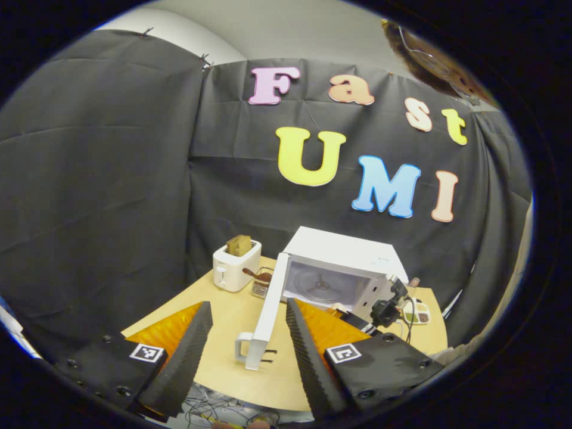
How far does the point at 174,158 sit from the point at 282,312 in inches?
38.14

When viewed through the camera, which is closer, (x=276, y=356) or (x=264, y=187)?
(x=276, y=356)

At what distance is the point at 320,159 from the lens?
922 mm

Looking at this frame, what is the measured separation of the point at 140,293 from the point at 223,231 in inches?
24.49

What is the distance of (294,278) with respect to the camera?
74.0cm

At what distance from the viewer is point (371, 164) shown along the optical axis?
0.895 m

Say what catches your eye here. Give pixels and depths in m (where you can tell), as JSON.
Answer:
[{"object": "white toaster", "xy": [236, 268], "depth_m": 0.645}, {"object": "microwave", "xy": [342, 252], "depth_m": 0.639}, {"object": "small glass holder", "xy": [262, 286]}]

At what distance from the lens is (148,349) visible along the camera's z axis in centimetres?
5.1

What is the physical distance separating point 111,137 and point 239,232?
2.810ft

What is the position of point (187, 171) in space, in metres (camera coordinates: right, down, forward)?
(-0.542, -0.285, 0.946)

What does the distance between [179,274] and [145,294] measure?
0.269 m

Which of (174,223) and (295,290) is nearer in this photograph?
(295,290)

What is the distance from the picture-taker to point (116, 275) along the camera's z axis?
561mm

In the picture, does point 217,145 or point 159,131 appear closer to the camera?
point 159,131

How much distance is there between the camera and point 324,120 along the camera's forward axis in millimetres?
873

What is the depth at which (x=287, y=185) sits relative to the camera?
958 millimetres

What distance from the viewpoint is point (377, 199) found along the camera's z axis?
92.4 centimetres

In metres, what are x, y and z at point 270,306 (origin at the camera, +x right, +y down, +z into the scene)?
(-0.025, 0.216, 0.352)
